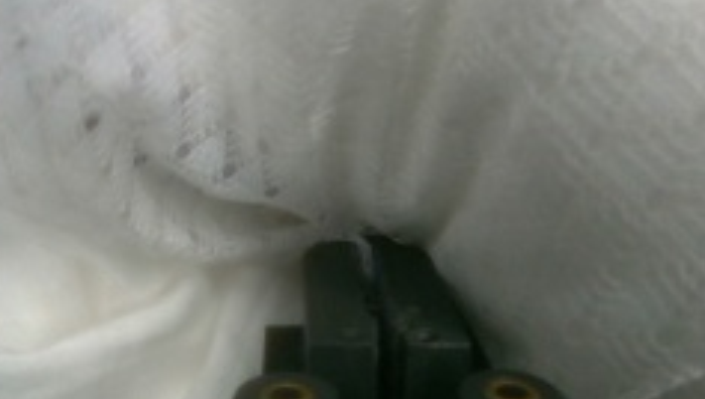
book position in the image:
Not in this picture.
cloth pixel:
(x=295, y=84)
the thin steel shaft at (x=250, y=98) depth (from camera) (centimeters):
Not visible.
